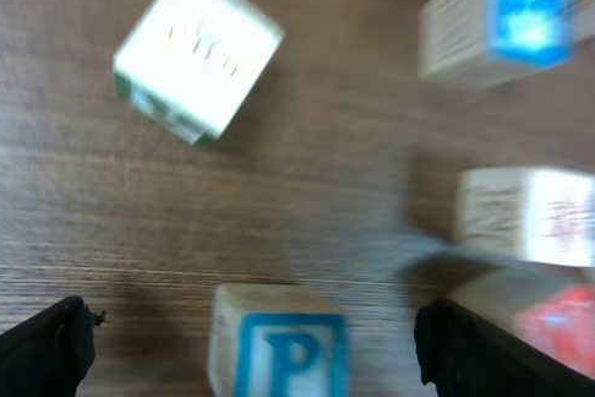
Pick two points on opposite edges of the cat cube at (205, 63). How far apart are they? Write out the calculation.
True size ≈ 2.9 cm
Opposite edges: (142, 17), (247, 94)
Apparent size = sqrt((247 - 142)^2 + (94 - 17)^2) = 130 px
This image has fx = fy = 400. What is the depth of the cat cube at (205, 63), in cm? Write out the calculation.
Distance = focal length * true size / apparent size = 400 * 2.9 / 130 = 8.9 cm
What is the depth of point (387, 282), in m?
0.141
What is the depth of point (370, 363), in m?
0.139
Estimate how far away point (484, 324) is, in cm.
7.6
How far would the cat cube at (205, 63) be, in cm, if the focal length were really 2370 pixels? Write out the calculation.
Distance = focal length * true size / apparent size = 2370 * 2.9 / 130 = 52.9 cm
